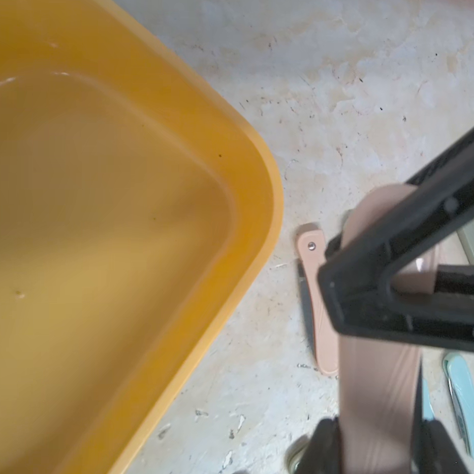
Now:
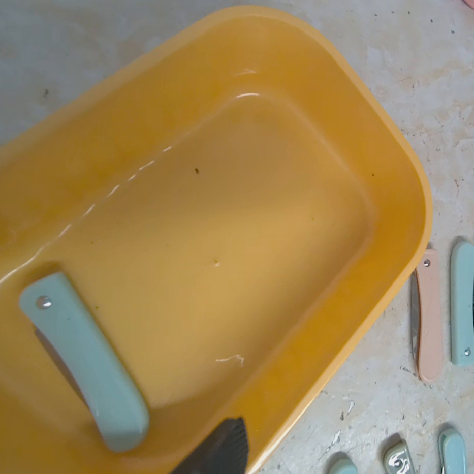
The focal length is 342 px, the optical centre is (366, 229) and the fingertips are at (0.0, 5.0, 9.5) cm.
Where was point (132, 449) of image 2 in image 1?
out of view
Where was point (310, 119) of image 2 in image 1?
[128, 97]
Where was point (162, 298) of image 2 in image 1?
out of view
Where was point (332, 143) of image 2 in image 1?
[165, 124]
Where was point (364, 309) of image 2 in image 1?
[209, 317]
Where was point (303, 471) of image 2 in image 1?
out of view
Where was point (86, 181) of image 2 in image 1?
out of view
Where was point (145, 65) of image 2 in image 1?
out of view
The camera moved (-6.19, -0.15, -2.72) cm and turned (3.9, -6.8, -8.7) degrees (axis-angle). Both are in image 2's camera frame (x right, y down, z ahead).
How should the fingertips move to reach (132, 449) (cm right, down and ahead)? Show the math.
Match in image 1: out of view, so can't triangulate
Depth by eye ≈ 19.0 cm
Right of the camera ≈ -13.1 cm
Down from the camera ≈ 11.5 cm
From the fingertips = (right, down, depth) - fingertips = (-13.1, 11.5, 19.0) - (0.0, 5.0, 9.5) = (-13.1, 6.5, 9.5) cm
If I closed now, would that point be between the fingertips? no
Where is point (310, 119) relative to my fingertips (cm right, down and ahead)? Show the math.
Match in image 1: (128, 97)
Lens distortion: small
With the camera's turn undone = (128, 97) rotated by (-3.9, 6.8, 8.7) degrees = (207, 103)
Parallax in x = 207 - 310 = -103 px
Pixels from centre = 207 - 366 = -159 px
Depth = (focal length * move right - pixels from centre * move ahead) / parallax = (342 * (-6.19) - (-159) * (-2.72)) / (-103) = (-2116.98 - 432.48) / (-103) = -2549.46 / (-103) = 24.8 cm
Right of the camera ≈ -4.0 cm
Down from the camera ≈ -7.5 cm
From the fingertips = (right, down, depth) - fingertips = (-4.0, -7.5, 24.8) - (0.0, 5.0, 9.5) = (-4.0, -12.5, 15.3) cm
If I closed now, would that point be between the fingertips? no
